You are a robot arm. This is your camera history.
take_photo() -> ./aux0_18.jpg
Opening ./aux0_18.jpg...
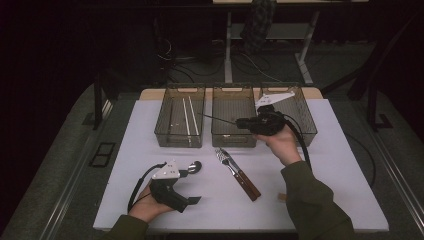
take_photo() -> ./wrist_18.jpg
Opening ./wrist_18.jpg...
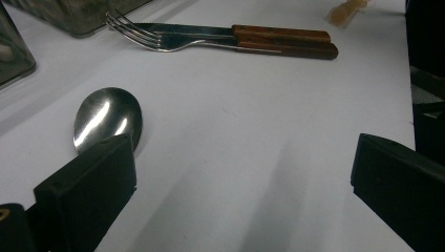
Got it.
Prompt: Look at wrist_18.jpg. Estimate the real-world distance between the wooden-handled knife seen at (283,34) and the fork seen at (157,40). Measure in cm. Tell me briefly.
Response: It's about 11.5 cm.

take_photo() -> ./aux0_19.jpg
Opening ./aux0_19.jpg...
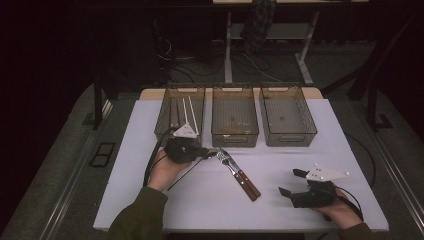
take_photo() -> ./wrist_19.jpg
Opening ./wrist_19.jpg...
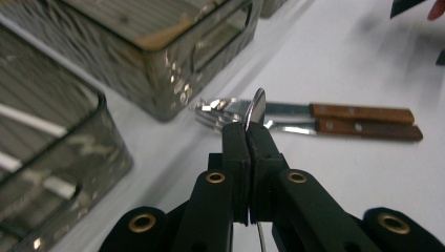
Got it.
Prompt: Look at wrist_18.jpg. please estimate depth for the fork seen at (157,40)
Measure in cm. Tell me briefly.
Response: Approximately 19.1 cm.

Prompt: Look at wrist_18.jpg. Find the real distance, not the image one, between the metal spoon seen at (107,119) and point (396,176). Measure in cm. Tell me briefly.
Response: About 12.9 cm.

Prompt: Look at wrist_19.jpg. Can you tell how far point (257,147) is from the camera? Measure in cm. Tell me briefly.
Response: About 8.4 cm from the camera.

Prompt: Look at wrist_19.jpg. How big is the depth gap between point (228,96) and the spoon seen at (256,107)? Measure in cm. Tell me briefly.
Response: Close to 8.5 cm.

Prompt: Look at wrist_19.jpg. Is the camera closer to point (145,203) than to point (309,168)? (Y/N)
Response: Y.

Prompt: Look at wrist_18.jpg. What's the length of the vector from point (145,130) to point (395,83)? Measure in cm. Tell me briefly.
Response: The distance is about 22.6 cm.

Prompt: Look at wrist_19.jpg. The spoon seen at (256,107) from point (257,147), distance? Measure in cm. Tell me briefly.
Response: Estimated: 4.8 cm.

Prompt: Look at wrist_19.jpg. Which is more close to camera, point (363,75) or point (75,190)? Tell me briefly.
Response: The nearer one is point (75,190).

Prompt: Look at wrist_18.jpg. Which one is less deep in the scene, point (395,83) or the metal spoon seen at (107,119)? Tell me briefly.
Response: I'd say the metal spoon seen at (107,119).

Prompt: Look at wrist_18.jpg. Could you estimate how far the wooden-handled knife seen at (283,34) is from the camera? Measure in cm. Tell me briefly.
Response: 21.2 cm.

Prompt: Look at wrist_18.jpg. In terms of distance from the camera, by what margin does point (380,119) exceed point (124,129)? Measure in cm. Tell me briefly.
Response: By about 5.3 cm.

